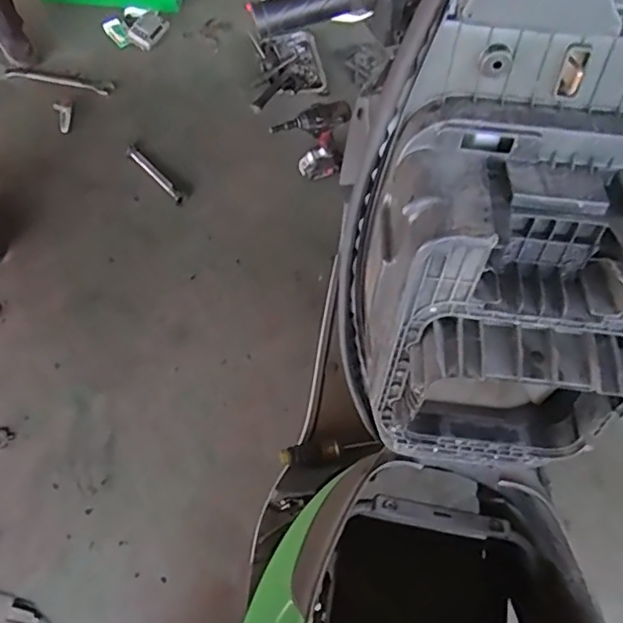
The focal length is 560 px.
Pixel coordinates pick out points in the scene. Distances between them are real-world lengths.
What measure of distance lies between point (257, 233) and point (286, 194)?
6.12 inches

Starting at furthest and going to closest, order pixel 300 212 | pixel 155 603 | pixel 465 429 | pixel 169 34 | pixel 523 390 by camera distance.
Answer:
pixel 169 34 > pixel 300 212 > pixel 155 603 > pixel 523 390 > pixel 465 429

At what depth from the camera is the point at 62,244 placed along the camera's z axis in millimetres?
1640

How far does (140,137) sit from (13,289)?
2.150ft

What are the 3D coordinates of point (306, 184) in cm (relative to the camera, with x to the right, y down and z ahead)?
(-1.6, -38.9, 170.6)

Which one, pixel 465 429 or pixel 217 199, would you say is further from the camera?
pixel 217 199

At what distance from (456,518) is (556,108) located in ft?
1.706

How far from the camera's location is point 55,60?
1980 millimetres

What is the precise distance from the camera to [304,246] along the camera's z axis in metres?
1.616

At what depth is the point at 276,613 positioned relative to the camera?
27.64 inches

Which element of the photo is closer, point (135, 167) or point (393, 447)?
point (393, 447)

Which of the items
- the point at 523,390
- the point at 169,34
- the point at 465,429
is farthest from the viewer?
the point at 169,34

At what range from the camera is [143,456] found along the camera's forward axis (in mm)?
1361

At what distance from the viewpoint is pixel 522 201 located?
0.506 metres

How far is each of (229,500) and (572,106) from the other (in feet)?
3.618

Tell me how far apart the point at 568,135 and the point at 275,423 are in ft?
3.398

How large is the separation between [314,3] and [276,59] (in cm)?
159.2

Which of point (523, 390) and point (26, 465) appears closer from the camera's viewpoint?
point (523, 390)

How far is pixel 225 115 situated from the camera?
1834mm

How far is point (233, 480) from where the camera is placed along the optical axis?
1.337 metres

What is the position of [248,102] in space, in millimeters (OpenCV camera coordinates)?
(-205, -677, 1803)

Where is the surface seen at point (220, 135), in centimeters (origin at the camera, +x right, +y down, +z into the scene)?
(-29.7, -57.2, 180.8)

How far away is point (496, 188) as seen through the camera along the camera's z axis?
1.714ft
